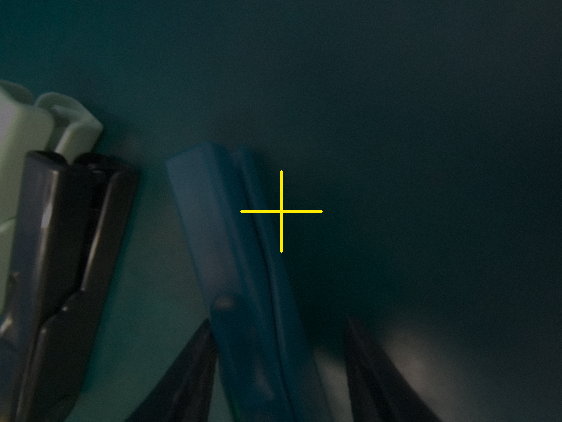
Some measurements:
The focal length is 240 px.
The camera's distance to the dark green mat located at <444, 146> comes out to 9.4 cm.
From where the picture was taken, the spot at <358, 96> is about 9.8 cm away.
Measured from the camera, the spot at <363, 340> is 8.0 cm away.
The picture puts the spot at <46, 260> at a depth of 9.2 cm.
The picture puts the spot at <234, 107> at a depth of 10.8 cm.
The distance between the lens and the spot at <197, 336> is 8.2 cm.
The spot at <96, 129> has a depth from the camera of 11.6 cm.
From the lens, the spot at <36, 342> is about 9.8 cm away.
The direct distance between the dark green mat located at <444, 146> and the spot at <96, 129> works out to 16.1 cm.
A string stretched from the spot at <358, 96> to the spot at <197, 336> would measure 10.6 cm.
